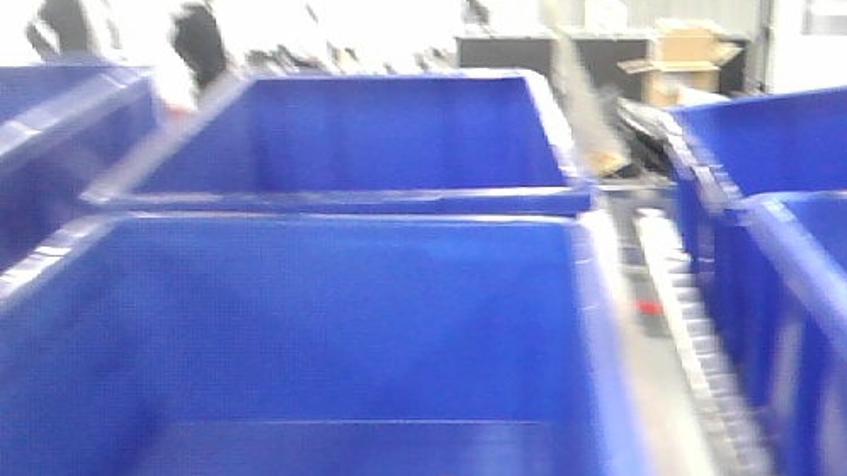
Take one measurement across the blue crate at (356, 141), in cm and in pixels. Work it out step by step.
Actual size ≈ 34.2 cm
Endpoints: (157, 140), (572, 143)
Size in the image = √((572 - 157)² + (143 - 140)²) = 415 px
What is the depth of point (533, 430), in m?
0.600
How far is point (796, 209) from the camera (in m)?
0.587
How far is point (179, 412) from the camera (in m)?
0.596
